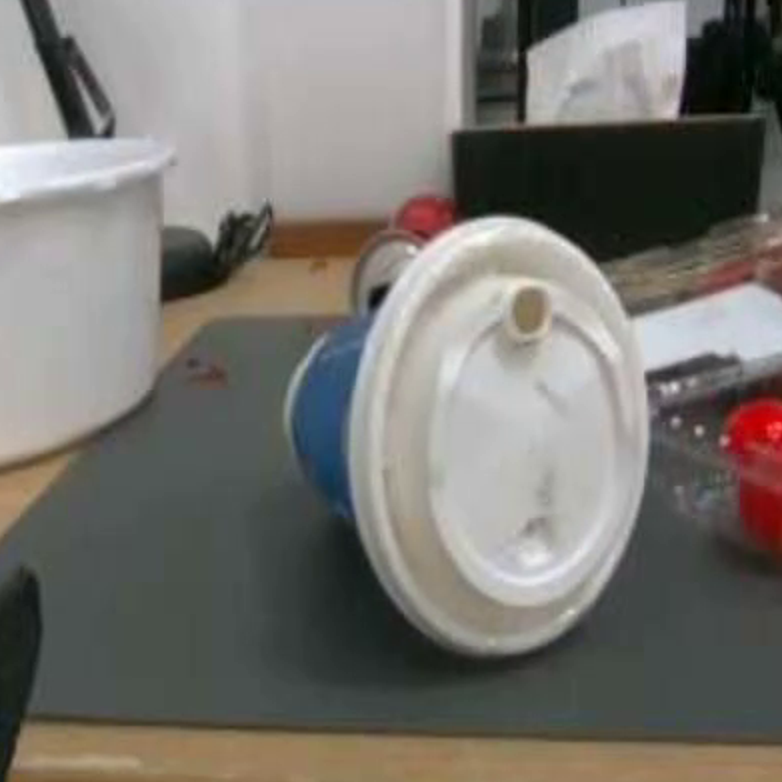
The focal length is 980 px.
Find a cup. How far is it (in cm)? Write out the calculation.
Location: (477, 431)
Edge pixels: (360, 536), (634, 338)
Span in the image = sqrt((634 - 360)^2 + (536 - 338)^2) = 338 px
Physical span ≈ 8.7 cm
Distance from the camera = focal length * physical span / span in the image = 980 * 8.7 / 338 = 25.2 cm
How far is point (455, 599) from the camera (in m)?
0.252
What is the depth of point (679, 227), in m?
0.728
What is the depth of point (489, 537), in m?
0.252
